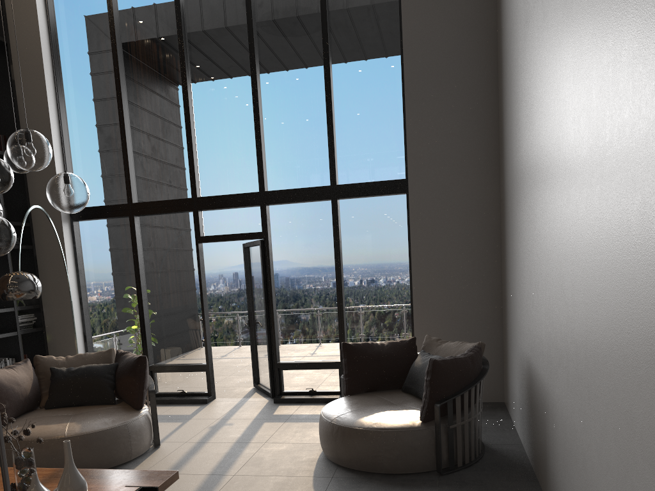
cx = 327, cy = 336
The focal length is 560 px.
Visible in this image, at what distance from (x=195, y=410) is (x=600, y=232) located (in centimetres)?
530

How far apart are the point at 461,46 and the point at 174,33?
336 cm

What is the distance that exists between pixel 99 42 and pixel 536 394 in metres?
6.51

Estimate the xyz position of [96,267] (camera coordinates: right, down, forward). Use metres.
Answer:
(-3.00, -0.90, 7.26)

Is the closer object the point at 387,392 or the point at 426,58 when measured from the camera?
the point at 387,392

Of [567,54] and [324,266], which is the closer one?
[567,54]

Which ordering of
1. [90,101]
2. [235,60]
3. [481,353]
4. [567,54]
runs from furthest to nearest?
1. [90,101]
2. [235,60]
3. [481,353]
4. [567,54]

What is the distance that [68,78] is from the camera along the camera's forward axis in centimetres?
697

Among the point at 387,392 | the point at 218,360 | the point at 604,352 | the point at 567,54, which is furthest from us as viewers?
the point at 218,360

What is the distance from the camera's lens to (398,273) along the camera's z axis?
6496mm

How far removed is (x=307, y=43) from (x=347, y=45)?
46 centimetres

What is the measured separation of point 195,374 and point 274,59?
3892 millimetres

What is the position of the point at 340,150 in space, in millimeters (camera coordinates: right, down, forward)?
(151, -2140, 6437)

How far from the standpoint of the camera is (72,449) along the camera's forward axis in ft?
15.0

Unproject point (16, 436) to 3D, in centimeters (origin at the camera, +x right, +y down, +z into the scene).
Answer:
(-255, 82, 459)

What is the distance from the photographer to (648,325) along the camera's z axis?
1743 mm

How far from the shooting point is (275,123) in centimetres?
654

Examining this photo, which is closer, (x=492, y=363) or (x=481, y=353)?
(x=481, y=353)

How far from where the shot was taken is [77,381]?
535cm

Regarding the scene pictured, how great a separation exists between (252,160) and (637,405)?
5.66m

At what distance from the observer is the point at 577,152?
2.57 m

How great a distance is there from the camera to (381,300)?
6.58 meters

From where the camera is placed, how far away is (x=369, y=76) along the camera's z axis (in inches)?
247
